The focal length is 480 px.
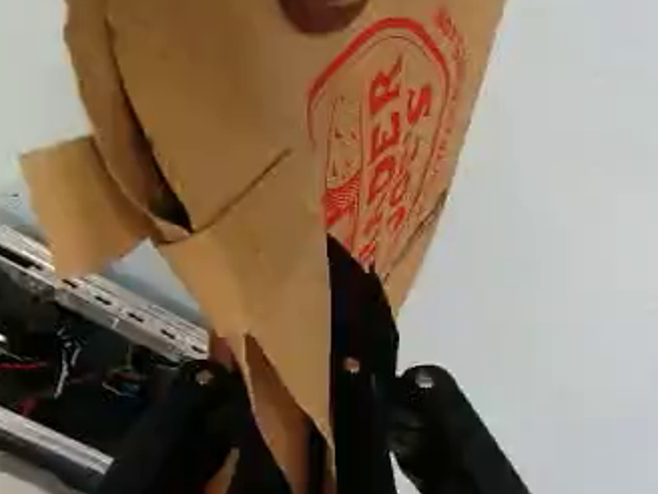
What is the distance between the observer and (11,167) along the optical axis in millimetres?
653

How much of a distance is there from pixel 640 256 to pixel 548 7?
423 millimetres

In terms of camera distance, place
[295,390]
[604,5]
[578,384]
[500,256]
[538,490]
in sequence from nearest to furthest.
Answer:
1. [295,390]
2. [604,5]
3. [500,256]
4. [578,384]
5. [538,490]

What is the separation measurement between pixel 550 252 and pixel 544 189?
10.6 cm

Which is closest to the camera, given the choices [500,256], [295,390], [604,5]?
[295,390]

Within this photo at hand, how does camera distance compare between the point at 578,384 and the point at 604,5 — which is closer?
the point at 604,5

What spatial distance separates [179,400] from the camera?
0.406 feet

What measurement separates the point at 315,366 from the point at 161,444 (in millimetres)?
38

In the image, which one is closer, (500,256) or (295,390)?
(295,390)

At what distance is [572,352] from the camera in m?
0.86

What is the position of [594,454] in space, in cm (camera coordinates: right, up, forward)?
(48.7, -37.7, 96.0)

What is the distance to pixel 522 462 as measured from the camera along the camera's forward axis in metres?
0.96

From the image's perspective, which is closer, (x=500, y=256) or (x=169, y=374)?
(x=169, y=374)

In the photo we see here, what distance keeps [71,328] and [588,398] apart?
2.811 feet

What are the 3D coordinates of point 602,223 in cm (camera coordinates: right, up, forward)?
(42.1, 3.8, 75.7)

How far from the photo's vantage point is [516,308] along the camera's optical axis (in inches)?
32.01

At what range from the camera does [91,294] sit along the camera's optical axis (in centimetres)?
66.6

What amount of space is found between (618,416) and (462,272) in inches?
16.94

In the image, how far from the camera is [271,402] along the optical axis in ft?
0.40

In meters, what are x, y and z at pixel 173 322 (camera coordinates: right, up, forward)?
(-0.227, -0.106, 0.709)

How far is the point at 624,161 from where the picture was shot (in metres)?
0.71

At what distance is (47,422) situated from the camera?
0.60m

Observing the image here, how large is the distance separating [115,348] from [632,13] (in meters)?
0.85
